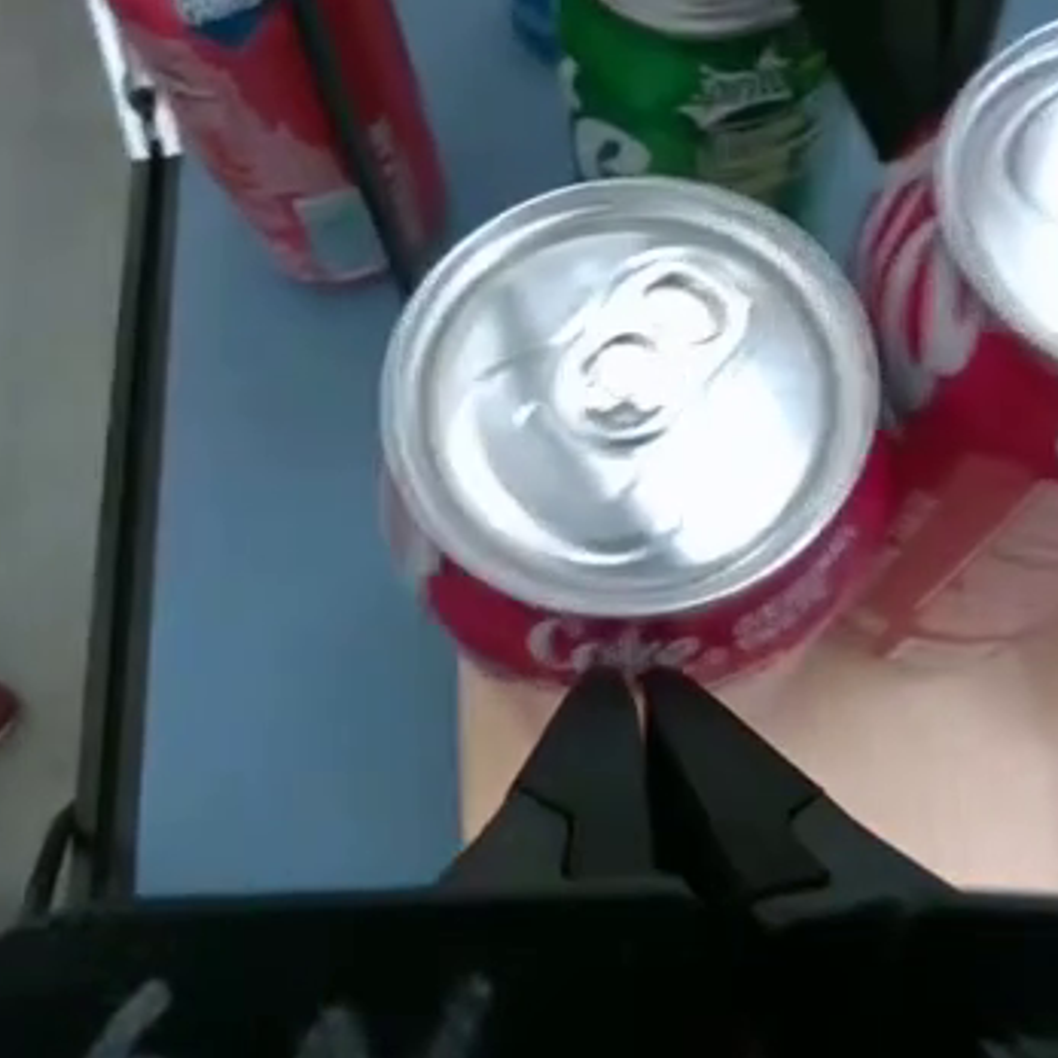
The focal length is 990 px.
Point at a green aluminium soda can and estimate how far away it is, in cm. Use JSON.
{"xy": [696, 68], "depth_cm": 18.7}
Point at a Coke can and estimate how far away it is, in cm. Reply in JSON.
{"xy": [214, 38], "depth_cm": 21.4}
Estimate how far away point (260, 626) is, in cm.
27.7
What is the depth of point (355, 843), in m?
0.26
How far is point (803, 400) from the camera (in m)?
0.12
